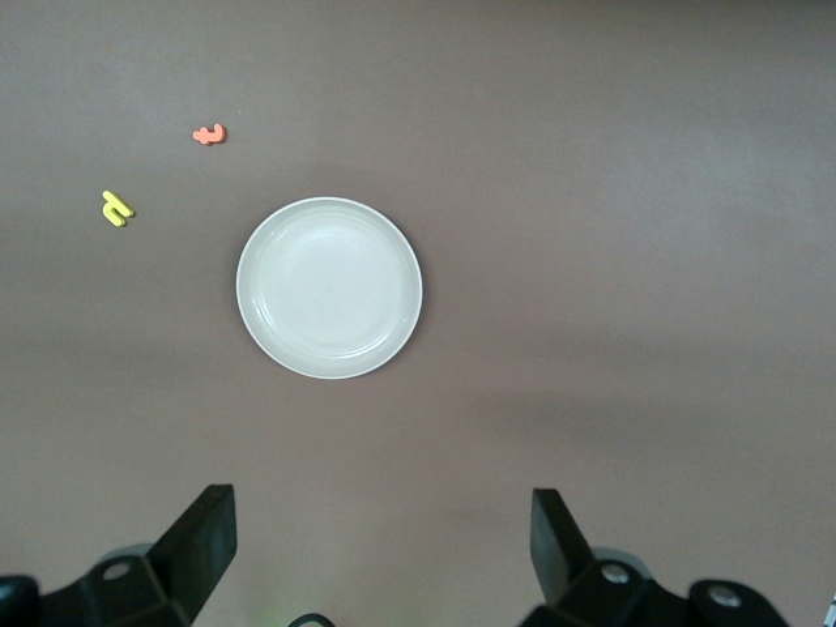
For alignment with the beige plate at (328,288), what lateral step should the arm take? Round it. Spell it out.
Answer:
Left: nine centimetres
find the forward offset of the beige plate at (328,288) from the fingertips along the tool axis
Round it. Spell it out.
Answer:
Forty-one centimetres
In the wrist camera image, does the gripper need to move up or down to point straight at the beige plate at (328,288)?
Answer:
Up
